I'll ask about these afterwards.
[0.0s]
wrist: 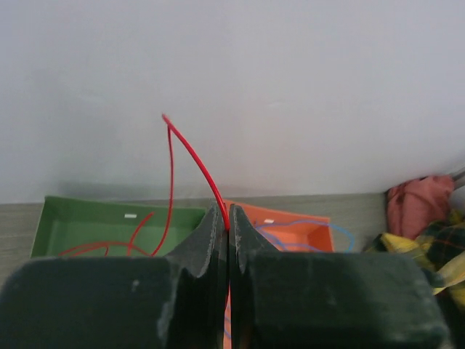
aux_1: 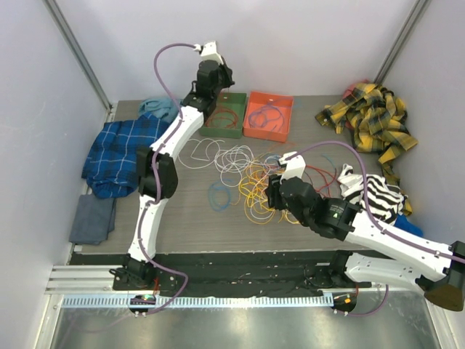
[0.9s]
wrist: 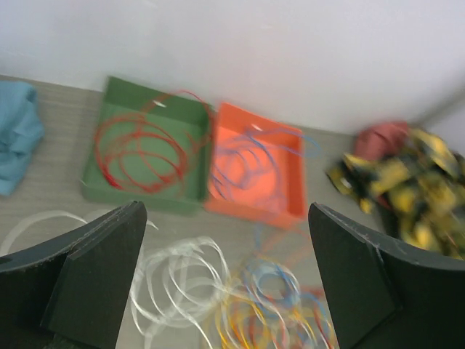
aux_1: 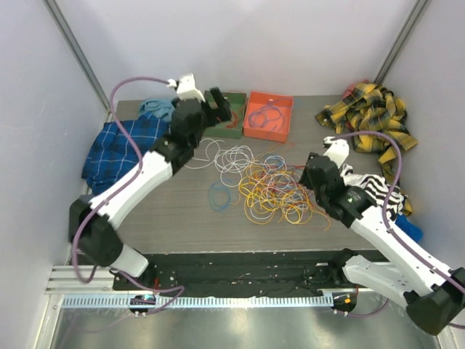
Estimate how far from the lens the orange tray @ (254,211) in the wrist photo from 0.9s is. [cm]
Looks like 48.0 cm.

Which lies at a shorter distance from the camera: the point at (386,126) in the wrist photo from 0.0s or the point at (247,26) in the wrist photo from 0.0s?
Should be the point at (247,26) in the wrist photo from 0.0s.

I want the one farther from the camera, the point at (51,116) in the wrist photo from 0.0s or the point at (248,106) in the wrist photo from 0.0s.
That's the point at (248,106) in the wrist photo from 0.0s.

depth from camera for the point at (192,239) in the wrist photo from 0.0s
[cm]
About 9.3 cm from the camera.

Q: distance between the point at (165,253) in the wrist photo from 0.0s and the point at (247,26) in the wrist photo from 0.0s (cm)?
About 29.4 cm.

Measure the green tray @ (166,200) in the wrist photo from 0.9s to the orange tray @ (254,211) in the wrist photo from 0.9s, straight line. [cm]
~14.9 cm

